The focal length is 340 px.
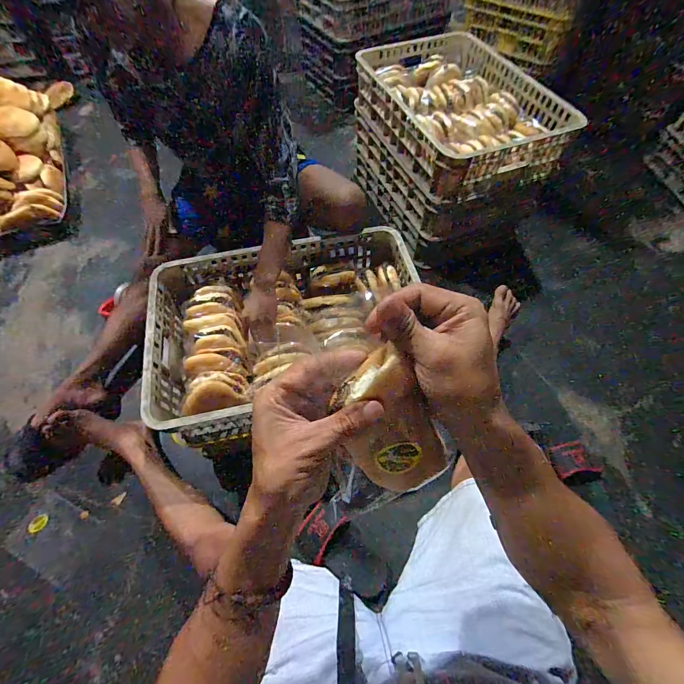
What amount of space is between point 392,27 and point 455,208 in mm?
820

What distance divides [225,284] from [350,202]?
1.212 feet

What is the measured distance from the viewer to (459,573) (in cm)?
51.9

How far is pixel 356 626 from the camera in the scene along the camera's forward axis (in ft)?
1.649

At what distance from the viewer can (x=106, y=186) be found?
54.02 inches

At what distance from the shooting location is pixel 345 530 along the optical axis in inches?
30.07

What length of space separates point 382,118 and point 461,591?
1.142 metres

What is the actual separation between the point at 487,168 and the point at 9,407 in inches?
58.22

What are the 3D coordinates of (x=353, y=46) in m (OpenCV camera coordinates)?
(0.042, -1.089, 1.256)

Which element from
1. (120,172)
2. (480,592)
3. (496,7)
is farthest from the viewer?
(120,172)

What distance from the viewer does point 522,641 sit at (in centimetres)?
43.6

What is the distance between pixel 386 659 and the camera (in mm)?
442

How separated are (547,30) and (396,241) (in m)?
0.929

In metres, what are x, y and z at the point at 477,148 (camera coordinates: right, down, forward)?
(0.354, -0.505, 0.891)

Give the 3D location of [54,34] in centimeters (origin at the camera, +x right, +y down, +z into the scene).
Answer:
(-135.3, -144.9, 160.5)

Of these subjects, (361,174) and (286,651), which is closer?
(286,651)

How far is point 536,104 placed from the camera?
3.131ft

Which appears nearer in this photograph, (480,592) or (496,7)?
(480,592)

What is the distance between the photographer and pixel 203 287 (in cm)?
83.3

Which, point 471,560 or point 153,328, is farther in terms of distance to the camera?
point 153,328

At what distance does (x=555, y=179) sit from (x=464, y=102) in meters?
0.378

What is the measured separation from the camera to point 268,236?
2.732ft

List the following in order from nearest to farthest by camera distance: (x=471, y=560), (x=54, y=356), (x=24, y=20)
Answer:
(x=471, y=560) → (x=54, y=356) → (x=24, y=20)
